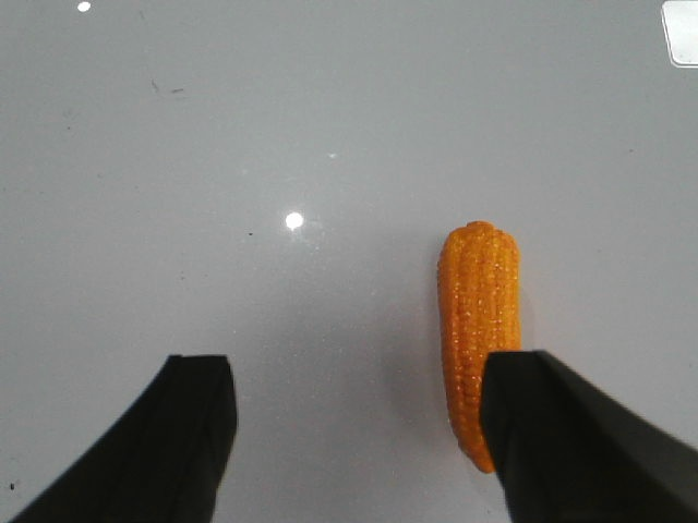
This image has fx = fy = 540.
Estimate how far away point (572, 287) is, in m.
0.334
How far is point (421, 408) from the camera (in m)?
0.310
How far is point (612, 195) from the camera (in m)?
0.360
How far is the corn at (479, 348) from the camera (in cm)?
29.5
